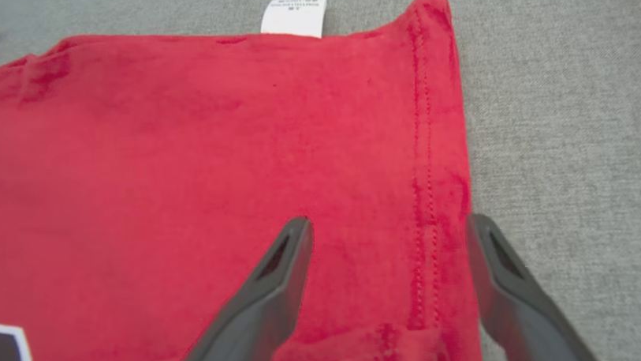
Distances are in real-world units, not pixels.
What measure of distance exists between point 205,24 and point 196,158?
9.1cm

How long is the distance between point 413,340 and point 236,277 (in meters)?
0.061

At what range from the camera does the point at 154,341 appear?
12.8 centimetres

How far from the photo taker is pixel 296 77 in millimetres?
168

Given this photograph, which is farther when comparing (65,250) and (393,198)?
(65,250)

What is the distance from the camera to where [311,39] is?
177 millimetres

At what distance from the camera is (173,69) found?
18.2 centimetres

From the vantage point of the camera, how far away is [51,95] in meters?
0.202

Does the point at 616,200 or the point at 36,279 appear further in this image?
the point at 36,279

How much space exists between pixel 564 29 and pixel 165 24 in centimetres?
20.0

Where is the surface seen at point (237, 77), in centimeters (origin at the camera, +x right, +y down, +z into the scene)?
(-3.5, -4.4, 17.3)

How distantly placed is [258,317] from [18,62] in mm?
218

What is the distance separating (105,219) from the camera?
0.515 ft

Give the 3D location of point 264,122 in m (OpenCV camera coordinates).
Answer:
(-0.022, -0.023, 0.161)

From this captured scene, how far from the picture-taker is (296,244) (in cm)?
9.7

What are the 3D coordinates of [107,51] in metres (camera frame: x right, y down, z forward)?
(-0.097, -0.059, 0.192)

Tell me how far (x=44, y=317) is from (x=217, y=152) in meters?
0.082

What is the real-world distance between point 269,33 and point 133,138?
0.074m

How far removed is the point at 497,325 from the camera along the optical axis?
0.078 m

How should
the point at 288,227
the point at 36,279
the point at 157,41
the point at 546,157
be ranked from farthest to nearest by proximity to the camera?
1. the point at 157,41
2. the point at 36,279
3. the point at 546,157
4. the point at 288,227

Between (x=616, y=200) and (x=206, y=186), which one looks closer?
(x=616, y=200)

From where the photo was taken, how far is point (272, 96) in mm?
166

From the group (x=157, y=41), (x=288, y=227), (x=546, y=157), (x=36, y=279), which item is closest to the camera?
(x=288, y=227)
